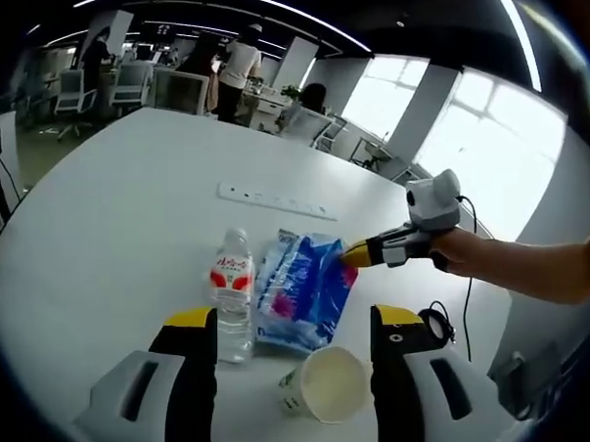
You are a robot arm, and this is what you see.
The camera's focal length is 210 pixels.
Q1. Tell me the distance from the camera to the point at (197, 168). (in centimetres) Use a full sentence.
A1. The camera is separated from the point at (197, 168) by 44.2 centimetres.

Q2. which is deeper the point at (161, 160) or the point at (392, 130)
Use a full sentence.
A2. Comparing the point at (161, 160) with the point at (392, 130), the object at greater depth is the point at (392, 130).

Q3. How far into the scene is the point at (244, 91), counting from the camera? (in centimetres) Use a full sentence.
A3. The depth of the point at (244, 91) is 252.2 centimetres.

Q4. Tell me the distance between the point at (340, 193) and the point at (161, 160). (in centimetres) Use a full sentence.
A4. The real-world distance between the point at (340, 193) and the point at (161, 160) is approximately 54.7 centimetres.

Q5. If you measured from the camera, would the point at (314, 254) or the point at (357, 119) be closer? Use a full sentence.
A5. In the depth comparison of the point at (314, 254) and the point at (357, 119), the closer one is the point at (314, 254).

Q6. Please report the distance between the lens and the point at (340, 193). (in centimetres) Use a full sentence.
A6. The estimated depth of the point at (340, 193) from the camera is 68.0 centimetres.

Q7. Between the point at (244, 91) and the point at (314, 254), what's the distance? (in centimetres) Use a full sentence.
A7. From the point at (244, 91) to the point at (314, 254) it is 305.7 centimetres.

